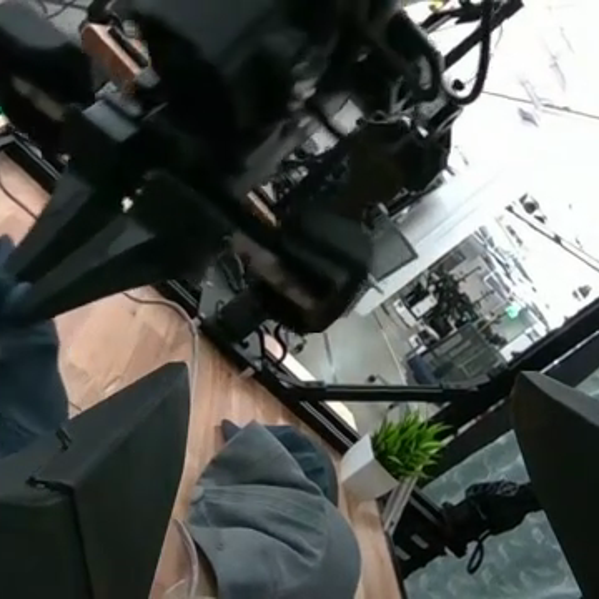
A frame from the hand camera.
Question: Find the gripper displacement, left-right and up-down in the camera view, that aligns it with the grey hat at [272, 531].
Answer: 2 in left / 12 in down

Question: Along the approach direction, how far must the gripper still advance to reach the grey hat at [272, 531]?
Answer: 11 in

